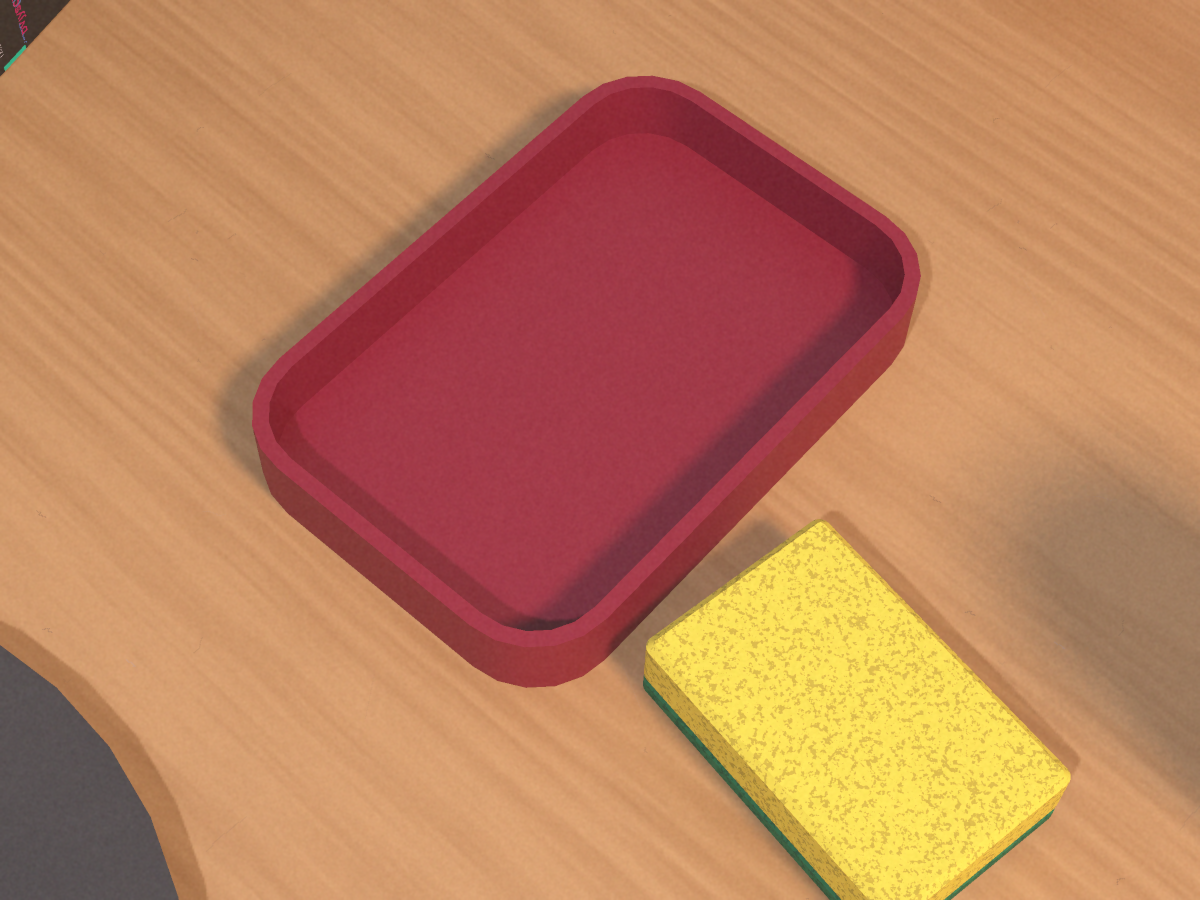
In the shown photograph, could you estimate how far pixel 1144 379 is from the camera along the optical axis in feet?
1.916

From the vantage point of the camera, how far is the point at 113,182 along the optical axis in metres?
0.613

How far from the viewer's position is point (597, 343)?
58.3cm

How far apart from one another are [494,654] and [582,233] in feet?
0.461

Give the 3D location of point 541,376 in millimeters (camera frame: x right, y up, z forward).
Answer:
(-16, 20, 577)

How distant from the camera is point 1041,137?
0.628 metres

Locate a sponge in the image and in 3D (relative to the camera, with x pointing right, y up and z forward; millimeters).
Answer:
(851, 726), at (60, -66, 501)

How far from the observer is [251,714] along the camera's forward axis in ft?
1.730

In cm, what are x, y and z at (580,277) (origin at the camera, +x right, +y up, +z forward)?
(-0.5, 4.9, 59.5)

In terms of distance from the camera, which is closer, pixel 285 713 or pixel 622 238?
pixel 285 713

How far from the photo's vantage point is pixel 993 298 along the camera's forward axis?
597 mm

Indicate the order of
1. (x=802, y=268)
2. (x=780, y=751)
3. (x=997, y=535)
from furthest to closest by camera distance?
(x=802, y=268) > (x=997, y=535) > (x=780, y=751)

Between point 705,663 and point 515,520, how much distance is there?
2.88 inches

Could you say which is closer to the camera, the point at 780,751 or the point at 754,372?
the point at 780,751

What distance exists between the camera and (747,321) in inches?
23.15

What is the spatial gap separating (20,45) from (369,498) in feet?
0.630

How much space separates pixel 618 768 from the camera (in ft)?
1.711

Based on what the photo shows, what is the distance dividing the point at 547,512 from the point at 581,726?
60 mm
